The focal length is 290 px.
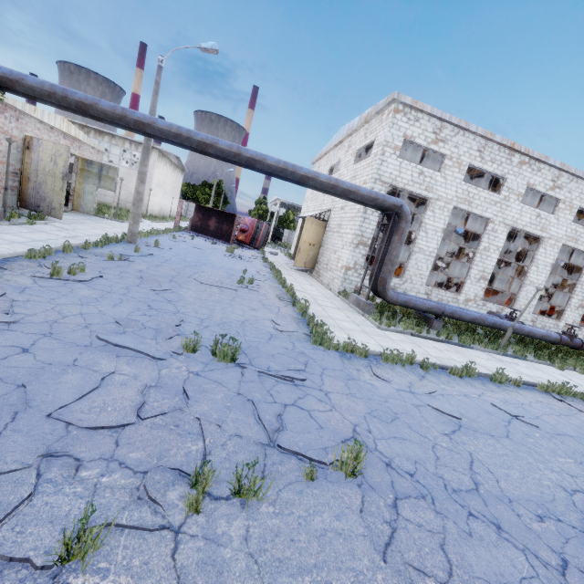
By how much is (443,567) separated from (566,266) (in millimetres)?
56121

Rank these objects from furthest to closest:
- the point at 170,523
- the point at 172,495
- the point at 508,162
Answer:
the point at 508,162
the point at 172,495
the point at 170,523

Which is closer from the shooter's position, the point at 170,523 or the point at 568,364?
the point at 170,523

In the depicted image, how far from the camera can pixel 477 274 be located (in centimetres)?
1938

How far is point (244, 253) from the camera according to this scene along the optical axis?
25.8 meters

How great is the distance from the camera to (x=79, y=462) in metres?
2.83

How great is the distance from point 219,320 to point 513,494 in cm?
648

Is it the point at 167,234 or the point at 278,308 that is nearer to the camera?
the point at 278,308

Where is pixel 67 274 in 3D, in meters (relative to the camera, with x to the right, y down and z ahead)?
(-6.13, -0.48, 7.96)

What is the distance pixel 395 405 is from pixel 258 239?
2860 centimetres

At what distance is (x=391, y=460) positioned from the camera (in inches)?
161

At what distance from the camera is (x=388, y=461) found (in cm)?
405

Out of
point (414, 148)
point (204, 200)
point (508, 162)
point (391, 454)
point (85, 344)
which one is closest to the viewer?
point (391, 454)

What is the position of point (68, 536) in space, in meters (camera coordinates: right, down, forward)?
(-1.66, 1.82, 2.18)

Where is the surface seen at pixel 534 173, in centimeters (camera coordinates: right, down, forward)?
(1525, -744, 1838)

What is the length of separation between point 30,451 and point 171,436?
125 centimetres

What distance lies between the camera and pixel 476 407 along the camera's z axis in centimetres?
667

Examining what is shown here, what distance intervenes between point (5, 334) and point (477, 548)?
687 centimetres

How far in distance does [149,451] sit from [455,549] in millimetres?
3355

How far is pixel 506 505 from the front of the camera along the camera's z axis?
3838mm

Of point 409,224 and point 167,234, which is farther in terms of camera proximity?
point 167,234

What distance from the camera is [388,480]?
12.1 ft

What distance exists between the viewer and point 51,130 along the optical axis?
17.4m
